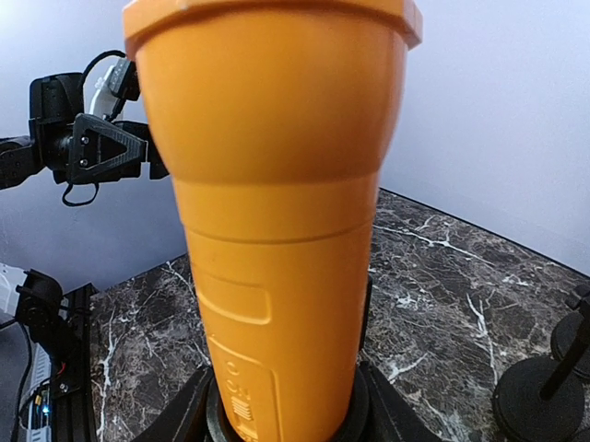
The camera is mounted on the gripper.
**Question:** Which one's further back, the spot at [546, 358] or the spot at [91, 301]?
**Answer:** spot at [91, 301]

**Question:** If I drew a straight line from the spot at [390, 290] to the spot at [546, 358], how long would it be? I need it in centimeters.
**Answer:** 24.6

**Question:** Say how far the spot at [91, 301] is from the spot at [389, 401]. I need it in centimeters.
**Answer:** 65.3

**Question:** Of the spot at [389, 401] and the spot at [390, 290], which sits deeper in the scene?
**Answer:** spot at [390, 290]

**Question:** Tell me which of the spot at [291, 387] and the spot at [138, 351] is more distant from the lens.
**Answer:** spot at [138, 351]

